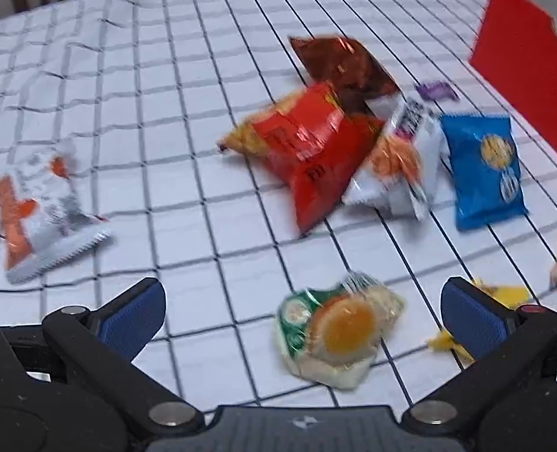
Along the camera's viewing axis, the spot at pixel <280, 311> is 22.0 centimetres out.
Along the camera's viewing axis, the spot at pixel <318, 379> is 21.8 centimetres out.
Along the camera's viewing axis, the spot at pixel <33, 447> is 4.9 centimetres out.
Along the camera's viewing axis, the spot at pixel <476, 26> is 48.7 centimetres out.
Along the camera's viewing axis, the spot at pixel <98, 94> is 35.5 centimetres out.
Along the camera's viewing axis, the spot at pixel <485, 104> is 38.0 centimetres out.
